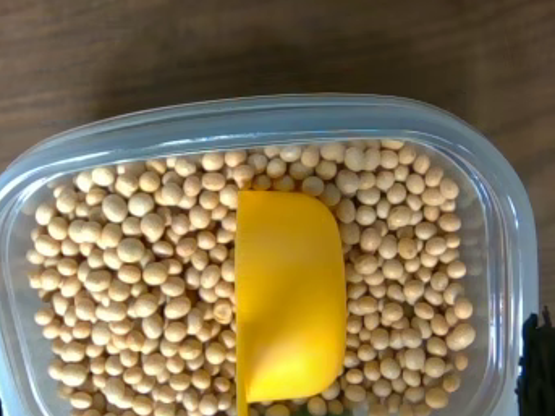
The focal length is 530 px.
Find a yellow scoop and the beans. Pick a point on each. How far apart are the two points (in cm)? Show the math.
Yellow scoop: pixel (292, 293), depth: about 14.8 cm
Beans: pixel (133, 301), depth: about 16.3 cm
Offset in the image plane: about 4.8 cm
Depth offset = 16.3 - 14.8 = 1.5 cm
Straight-line distance = sqrt(offset in the image plane^2 + depth offset^2) = sqrt(4.8^2 + 1.5^2) = 5.0 cm
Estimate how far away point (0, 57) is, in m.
0.208
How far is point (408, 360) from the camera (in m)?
0.169
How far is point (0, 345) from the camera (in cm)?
15.7
